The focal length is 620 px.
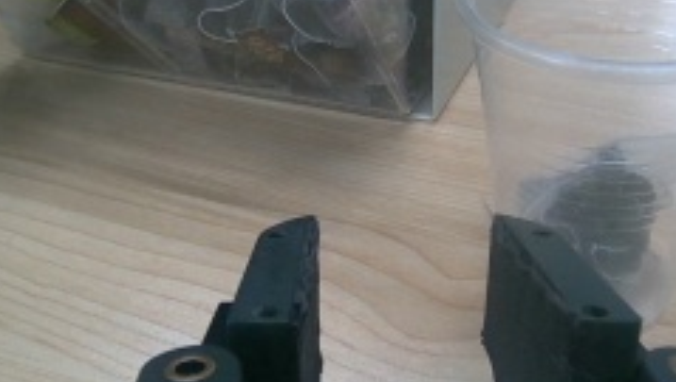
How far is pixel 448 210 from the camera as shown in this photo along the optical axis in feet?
0.705

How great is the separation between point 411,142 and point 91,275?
0.428ft

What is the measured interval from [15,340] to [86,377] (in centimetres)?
3.5

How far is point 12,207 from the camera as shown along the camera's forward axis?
0.261 meters

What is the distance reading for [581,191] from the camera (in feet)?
0.420

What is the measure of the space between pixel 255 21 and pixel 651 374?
0.626ft

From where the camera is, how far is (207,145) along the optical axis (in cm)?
27.0

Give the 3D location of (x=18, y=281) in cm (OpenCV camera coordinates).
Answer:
(-11.8, 3.4, 22.7)

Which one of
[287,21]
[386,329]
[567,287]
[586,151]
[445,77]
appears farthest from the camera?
[445,77]

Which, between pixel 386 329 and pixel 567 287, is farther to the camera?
pixel 386 329

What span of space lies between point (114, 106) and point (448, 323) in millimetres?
209

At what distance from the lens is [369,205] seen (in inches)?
8.84

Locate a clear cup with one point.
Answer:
(646,91)

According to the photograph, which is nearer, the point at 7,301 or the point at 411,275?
the point at 411,275

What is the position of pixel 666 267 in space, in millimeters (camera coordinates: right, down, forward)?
(81, 19, 148)

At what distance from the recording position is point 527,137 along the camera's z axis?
127 mm

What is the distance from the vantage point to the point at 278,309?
7.7 cm

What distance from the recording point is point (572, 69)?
0.105 meters
